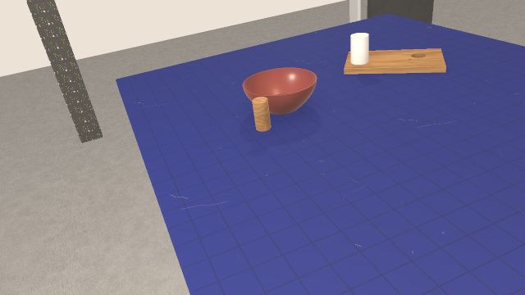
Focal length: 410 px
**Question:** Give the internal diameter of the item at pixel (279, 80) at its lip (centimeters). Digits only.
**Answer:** 12

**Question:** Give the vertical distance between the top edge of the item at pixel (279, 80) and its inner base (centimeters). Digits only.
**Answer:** 4

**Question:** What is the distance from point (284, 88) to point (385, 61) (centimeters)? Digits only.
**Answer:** 22

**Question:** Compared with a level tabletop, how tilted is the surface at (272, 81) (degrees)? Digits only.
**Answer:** 59

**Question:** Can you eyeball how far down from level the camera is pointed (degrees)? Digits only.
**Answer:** 30

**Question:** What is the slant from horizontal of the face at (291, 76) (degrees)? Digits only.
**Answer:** 65

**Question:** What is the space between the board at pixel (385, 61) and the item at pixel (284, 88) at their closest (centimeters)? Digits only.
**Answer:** 12

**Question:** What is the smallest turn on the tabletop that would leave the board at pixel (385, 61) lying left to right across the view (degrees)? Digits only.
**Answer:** 15

